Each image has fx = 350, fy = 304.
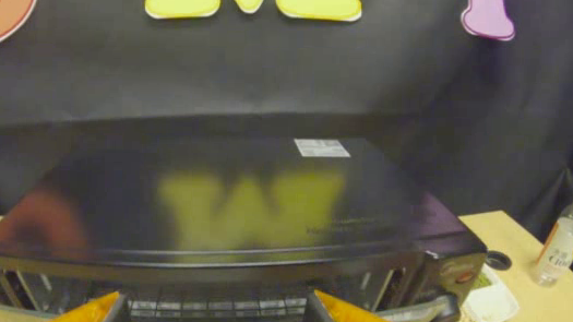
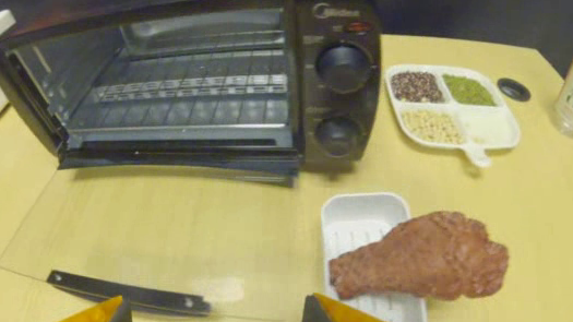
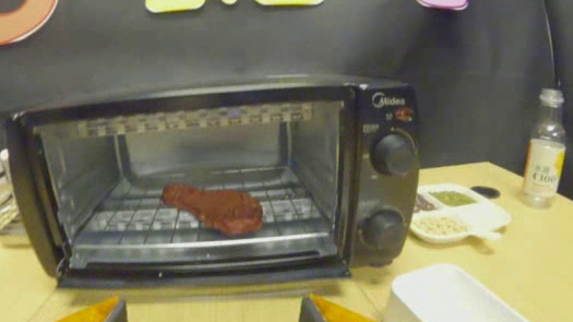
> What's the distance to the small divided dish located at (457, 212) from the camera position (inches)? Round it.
18
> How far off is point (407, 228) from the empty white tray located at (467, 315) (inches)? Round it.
4
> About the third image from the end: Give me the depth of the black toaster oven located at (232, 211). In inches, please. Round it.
9
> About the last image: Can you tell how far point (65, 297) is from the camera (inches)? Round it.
10
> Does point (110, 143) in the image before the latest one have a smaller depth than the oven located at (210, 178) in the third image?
yes
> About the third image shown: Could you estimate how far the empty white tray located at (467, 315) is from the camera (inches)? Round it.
9
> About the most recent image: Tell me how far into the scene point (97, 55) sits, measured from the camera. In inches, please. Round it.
22
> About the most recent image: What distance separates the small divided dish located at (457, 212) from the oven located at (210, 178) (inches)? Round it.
14
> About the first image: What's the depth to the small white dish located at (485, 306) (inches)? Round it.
15
